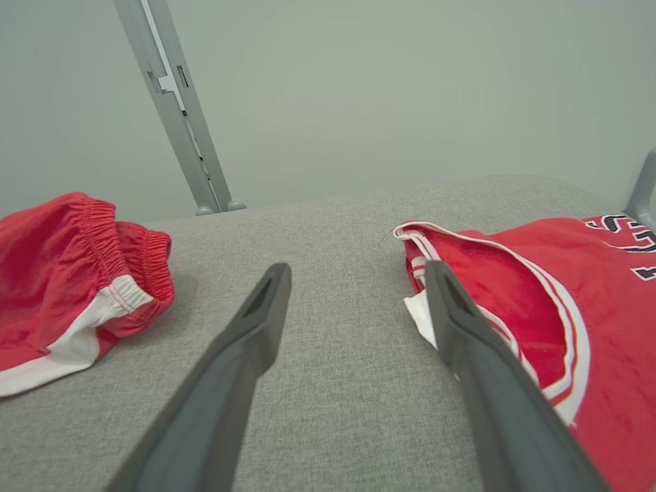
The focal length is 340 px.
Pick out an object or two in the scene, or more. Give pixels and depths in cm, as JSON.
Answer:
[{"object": "shorts", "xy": [10, 272], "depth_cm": 23.5}]

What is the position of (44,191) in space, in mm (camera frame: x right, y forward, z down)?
(-570, 690, -110)

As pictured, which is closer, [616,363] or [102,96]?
[616,363]

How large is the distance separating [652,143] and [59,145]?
1.207 metres

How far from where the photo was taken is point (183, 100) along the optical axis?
61.7cm

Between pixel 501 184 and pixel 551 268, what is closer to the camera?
pixel 551 268

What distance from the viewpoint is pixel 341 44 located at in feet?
1.868

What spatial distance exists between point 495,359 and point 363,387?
0.135 m

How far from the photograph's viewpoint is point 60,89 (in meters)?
0.586

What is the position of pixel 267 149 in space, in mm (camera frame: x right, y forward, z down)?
(-118, 675, -190)

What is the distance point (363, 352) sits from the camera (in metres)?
0.210

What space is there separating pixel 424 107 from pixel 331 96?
17.9 cm

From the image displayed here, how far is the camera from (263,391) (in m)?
0.198

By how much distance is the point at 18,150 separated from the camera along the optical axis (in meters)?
0.642

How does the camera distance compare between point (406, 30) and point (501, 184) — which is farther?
point (406, 30)

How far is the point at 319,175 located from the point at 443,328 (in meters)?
0.647

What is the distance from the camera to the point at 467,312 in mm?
85

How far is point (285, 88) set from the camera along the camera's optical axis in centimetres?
60.9
